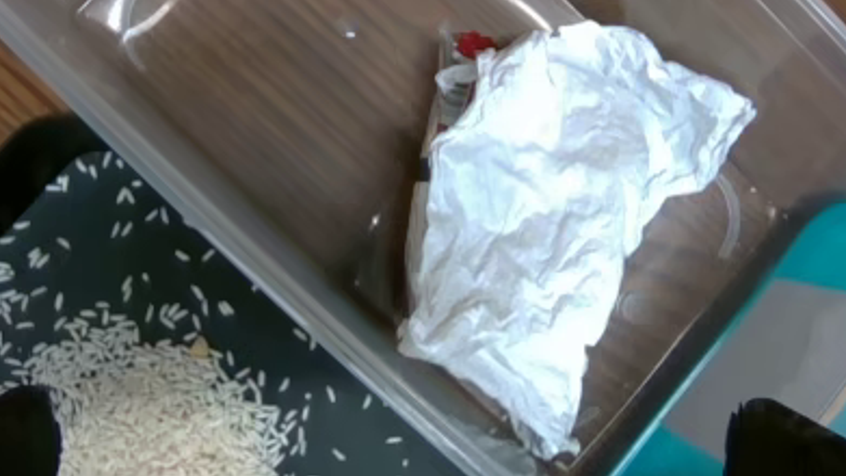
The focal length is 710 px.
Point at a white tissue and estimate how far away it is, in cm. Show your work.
Pixel: (598, 130)
Endpoints: (429, 160), (624, 262)
Size in pixels = sqrt((624 - 429)^2 + (262 - 160)^2) = 220 px
True size ≈ 8.0 cm
Distance = focal length * true size / size in pixels = 710 * 8.0 / 220 = 25.8 cm
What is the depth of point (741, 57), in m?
0.272
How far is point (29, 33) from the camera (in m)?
0.197
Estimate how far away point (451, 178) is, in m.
0.252
